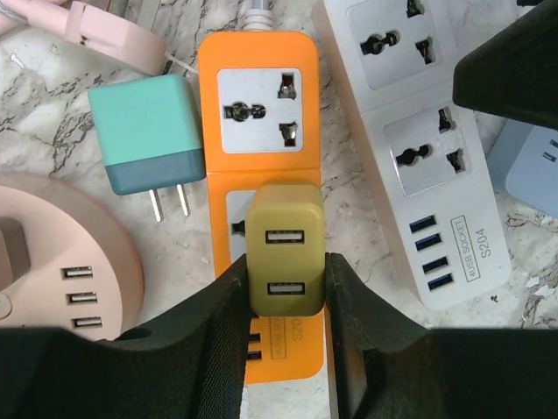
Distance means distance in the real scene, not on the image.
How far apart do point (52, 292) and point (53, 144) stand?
6.9 centimetres

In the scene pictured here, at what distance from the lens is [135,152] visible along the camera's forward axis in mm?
164

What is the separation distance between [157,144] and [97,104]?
28mm

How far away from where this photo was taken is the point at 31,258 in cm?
16.8

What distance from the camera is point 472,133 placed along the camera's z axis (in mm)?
162

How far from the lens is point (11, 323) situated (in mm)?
174

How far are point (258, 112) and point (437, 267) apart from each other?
0.11 meters

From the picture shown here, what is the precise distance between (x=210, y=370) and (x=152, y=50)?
0.427ft

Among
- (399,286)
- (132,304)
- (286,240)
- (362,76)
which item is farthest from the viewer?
(399,286)

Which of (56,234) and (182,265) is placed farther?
(182,265)

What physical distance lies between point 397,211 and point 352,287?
0.247 ft

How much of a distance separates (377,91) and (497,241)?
0.09 meters

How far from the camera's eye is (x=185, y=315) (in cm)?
8.7

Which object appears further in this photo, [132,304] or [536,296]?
[536,296]

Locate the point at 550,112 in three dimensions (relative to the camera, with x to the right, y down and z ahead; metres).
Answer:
(0.064, -0.023, 0.084)

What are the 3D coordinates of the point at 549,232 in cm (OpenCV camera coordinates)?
(15.6, 1.3, 20.6)

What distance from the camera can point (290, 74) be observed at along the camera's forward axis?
154 mm

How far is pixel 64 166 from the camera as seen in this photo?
0.19m

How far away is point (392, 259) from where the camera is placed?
8.00 inches

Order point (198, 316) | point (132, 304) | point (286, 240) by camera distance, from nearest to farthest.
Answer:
point (198, 316) → point (286, 240) → point (132, 304)

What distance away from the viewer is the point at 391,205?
168 mm

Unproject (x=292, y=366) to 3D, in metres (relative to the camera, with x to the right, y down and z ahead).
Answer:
(0.006, 0.073, 0.176)

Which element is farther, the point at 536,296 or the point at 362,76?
the point at 536,296
